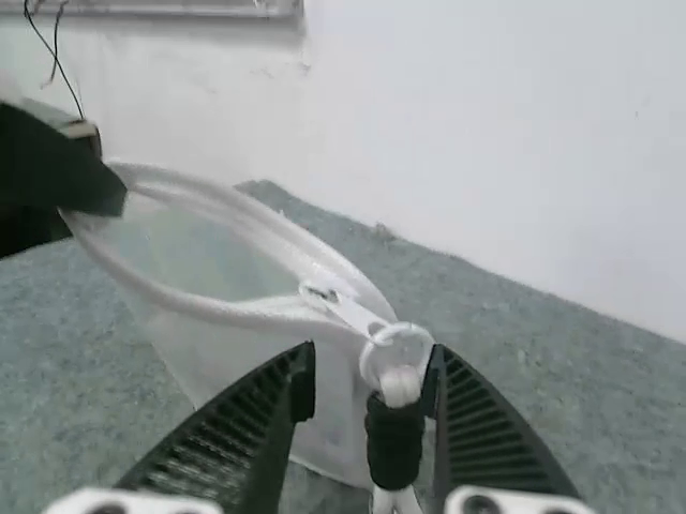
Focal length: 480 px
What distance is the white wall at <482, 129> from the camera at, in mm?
464 millimeters
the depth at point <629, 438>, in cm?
30 centimeters
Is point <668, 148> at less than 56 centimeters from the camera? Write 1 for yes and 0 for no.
1
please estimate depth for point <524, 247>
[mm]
480 millimeters
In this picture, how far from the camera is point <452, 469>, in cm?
8 centimeters
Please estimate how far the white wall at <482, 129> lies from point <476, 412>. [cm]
41 centimeters
